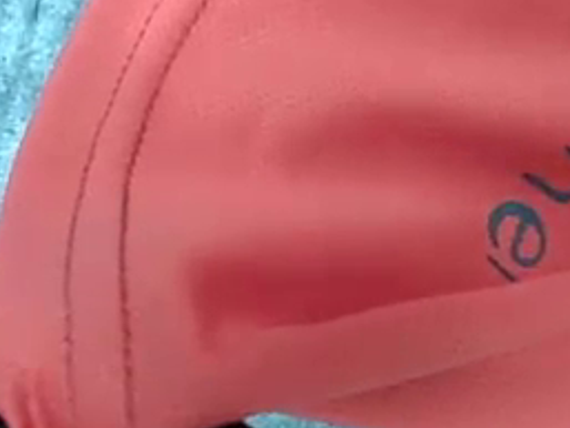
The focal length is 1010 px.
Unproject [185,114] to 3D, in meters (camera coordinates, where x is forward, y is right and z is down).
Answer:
(0.137, -0.013, -0.014)

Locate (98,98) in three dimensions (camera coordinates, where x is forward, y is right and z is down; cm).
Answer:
(12.9, -2.4, -1.5)

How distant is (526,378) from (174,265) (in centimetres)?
5.8

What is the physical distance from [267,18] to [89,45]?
0.082 ft

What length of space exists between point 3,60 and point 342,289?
0.07 meters

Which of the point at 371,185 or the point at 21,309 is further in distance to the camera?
the point at 371,185

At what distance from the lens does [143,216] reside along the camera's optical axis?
133mm

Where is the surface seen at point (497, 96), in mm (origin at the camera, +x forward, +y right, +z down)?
(153, 30, -17)

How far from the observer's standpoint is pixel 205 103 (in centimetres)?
13.8

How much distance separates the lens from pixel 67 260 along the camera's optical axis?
4.88 inches

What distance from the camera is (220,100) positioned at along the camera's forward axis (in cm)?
13.9

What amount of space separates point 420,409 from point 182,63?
6.3cm

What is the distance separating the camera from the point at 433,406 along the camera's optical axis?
15.6cm

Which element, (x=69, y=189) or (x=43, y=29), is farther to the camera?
(x=43, y=29)

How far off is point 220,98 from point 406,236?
0.04 meters

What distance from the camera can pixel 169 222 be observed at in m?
0.14

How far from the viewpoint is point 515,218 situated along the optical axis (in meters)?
0.16

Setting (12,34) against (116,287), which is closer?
(116,287)

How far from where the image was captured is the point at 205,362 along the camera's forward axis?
128 millimetres

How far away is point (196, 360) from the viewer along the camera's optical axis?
0.13 m

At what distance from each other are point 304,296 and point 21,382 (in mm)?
44
